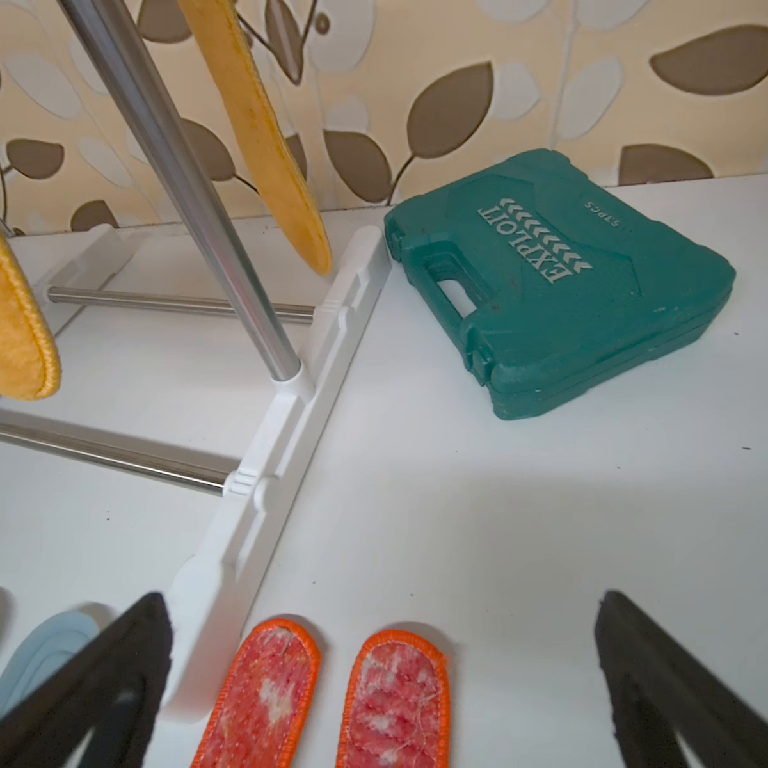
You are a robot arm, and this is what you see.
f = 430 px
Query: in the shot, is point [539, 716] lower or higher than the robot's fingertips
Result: Lower.
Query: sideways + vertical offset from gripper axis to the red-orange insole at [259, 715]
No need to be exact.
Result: Left by 7 centimeters, down by 17 centimeters.
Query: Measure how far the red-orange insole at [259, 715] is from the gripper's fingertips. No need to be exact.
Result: About 19 centimeters.
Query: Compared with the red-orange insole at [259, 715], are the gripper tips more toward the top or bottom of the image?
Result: Top.
